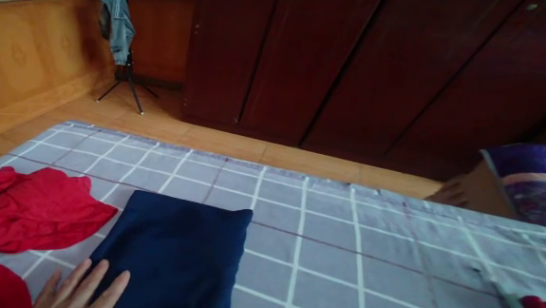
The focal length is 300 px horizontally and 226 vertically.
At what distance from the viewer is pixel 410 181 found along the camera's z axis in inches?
69.99

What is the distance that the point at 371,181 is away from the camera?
5.501ft

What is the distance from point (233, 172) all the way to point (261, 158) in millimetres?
1176

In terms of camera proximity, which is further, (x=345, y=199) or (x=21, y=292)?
(x=345, y=199)

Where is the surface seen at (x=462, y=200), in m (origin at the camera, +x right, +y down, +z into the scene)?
(0.578, 0.200, 1.306)

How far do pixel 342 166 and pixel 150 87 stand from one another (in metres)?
1.481

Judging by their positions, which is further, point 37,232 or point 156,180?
point 156,180

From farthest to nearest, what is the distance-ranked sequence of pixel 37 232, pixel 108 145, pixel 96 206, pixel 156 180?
pixel 108 145 → pixel 156 180 → pixel 96 206 → pixel 37 232

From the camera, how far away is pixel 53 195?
348 mm

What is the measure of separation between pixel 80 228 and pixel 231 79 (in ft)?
4.628

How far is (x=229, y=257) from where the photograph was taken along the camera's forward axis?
0.379 meters

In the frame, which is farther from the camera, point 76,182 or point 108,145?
point 108,145

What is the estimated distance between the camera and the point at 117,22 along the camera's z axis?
136.0 centimetres

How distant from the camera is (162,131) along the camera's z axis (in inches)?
69.25

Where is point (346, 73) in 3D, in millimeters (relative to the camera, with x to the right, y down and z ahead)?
(299, -479, 1535)

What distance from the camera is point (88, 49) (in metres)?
1.676

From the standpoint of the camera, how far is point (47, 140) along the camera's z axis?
0.494 metres

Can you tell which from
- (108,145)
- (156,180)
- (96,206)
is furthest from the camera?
(108,145)

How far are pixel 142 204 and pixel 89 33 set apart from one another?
75.22 inches

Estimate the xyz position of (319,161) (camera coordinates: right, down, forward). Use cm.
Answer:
(22.3, 5.2, 183.5)

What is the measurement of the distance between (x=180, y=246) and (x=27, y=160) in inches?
14.08

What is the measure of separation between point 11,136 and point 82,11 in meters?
1.128

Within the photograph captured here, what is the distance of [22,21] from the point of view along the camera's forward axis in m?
1.159
